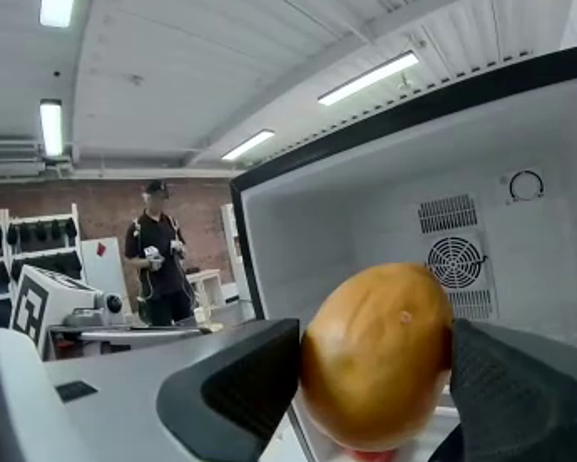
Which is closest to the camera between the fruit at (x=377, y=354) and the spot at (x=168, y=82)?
That's the fruit at (x=377, y=354).
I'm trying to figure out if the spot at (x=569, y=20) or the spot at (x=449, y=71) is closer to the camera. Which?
Should be the spot at (x=569, y=20).
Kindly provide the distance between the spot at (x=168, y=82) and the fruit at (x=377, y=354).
The distance is about 307 centimeters.
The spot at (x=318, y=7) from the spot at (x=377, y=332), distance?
231 centimeters
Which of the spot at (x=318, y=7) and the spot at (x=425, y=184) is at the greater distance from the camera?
The spot at (x=318, y=7) sits farther back.
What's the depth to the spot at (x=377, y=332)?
Depth: 8 centimeters.
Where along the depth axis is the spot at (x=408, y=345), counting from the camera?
The depth is 8 centimeters.
